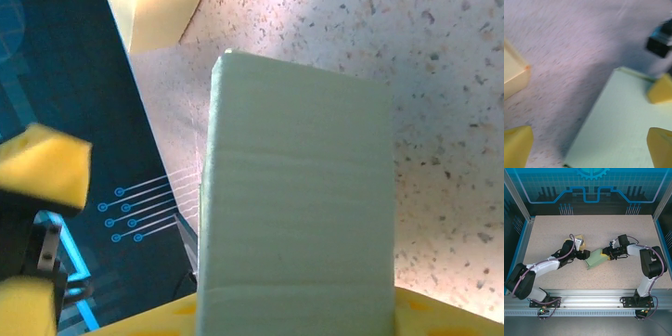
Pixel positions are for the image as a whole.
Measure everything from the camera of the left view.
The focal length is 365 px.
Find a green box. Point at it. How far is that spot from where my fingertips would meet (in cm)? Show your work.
Where the fingertips would meet: pixel (299, 307), depth ≈ 9.3 cm
Green box: pixel (297, 169), depth ≈ 7.2 cm
Ahead = object depth - fingertip depth = 7.2 - 9.3 = -2.1 cm
Right of the fingertips ≈ -0.1 cm
Down from the fingertips ≈ -3.5 cm
Distance = √(ahead² + right² + down²) = √((-2.1)² + (-0.1)² + (-3.5)²) = 4.1 cm
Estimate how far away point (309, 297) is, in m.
0.07
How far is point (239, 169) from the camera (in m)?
0.07
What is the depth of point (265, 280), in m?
0.07
